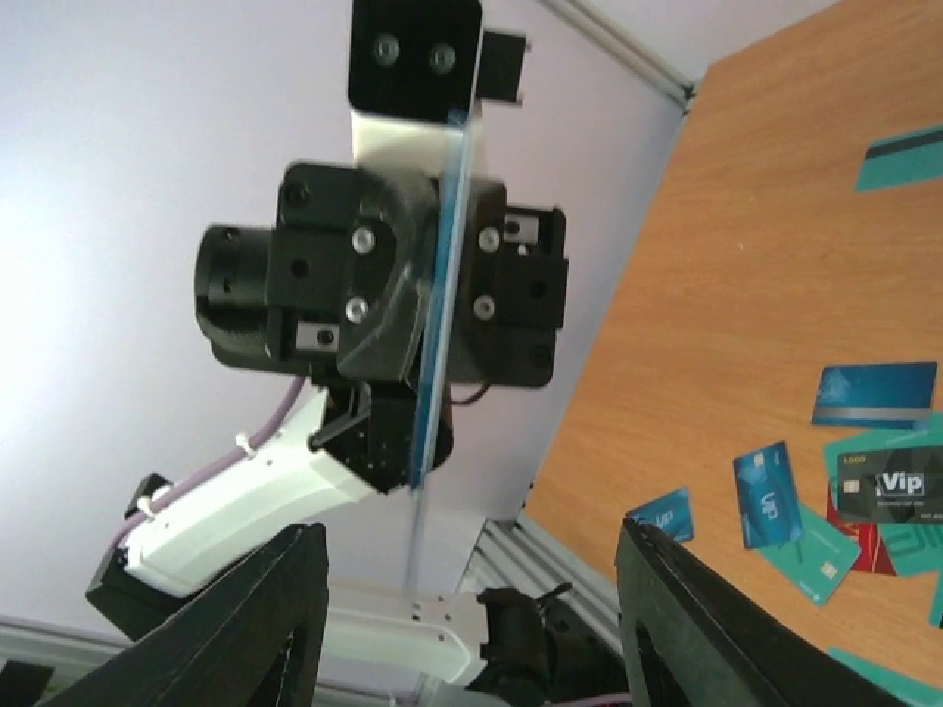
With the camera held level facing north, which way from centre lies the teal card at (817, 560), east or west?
East.
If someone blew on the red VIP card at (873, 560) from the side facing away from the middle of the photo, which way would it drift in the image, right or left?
Left.
